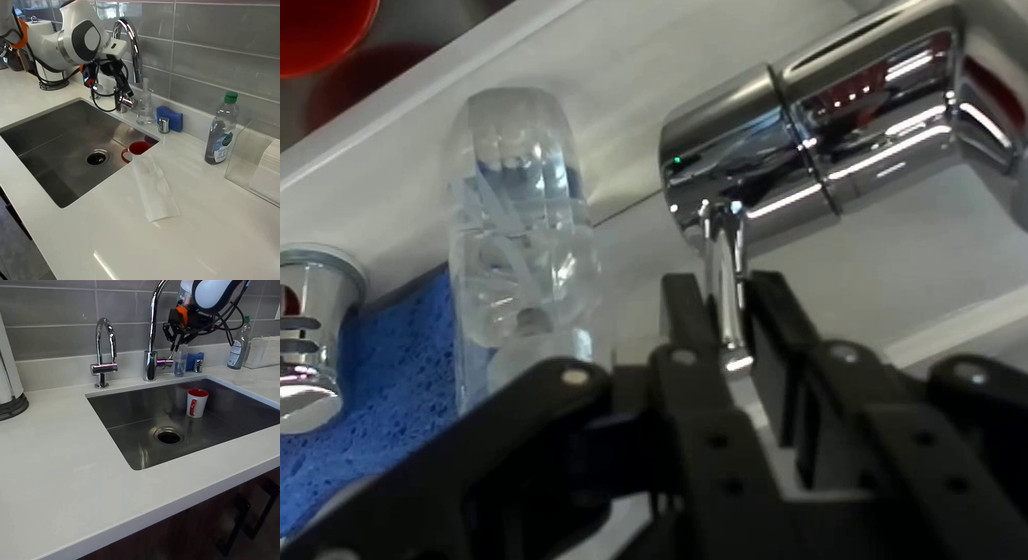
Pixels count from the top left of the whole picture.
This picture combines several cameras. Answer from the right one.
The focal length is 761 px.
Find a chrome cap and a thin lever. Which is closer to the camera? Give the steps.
Chrome cap: pixel (297, 335), depth ≈ 26.5 cm
Thin lever: pixel (725, 267), depth ≈ 17.2 cm
Comparison: 17.2 < 26.5
Closer: thin lever
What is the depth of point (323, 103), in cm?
29.9
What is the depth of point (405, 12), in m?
0.30
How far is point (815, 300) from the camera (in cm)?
24.0
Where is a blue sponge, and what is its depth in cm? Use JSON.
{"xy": [378, 408], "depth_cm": 27.1}
